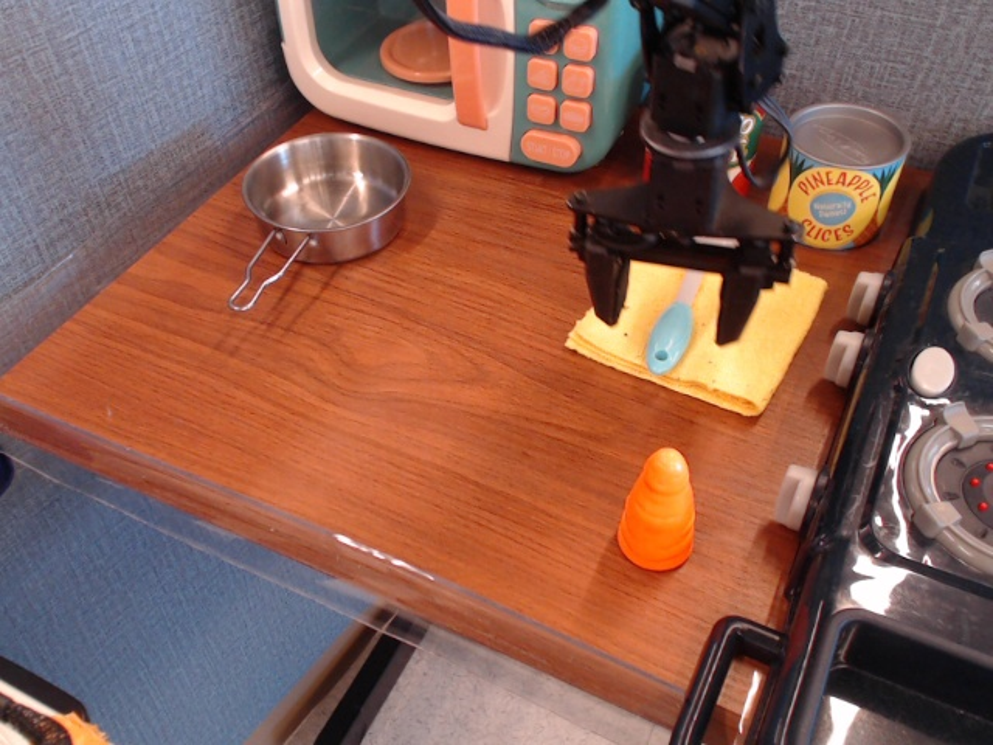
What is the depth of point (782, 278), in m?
0.414
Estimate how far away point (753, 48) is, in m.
0.340
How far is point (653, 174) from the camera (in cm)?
39.0
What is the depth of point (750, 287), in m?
0.412
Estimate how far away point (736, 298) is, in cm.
41.9
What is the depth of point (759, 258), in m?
0.410
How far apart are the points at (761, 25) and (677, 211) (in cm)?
8.6
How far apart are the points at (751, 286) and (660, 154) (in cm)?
7.7
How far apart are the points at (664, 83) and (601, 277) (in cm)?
10.1
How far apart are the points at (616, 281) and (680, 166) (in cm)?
7.6
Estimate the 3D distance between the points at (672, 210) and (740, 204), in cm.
3.7
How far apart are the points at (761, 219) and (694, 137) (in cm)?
5.8
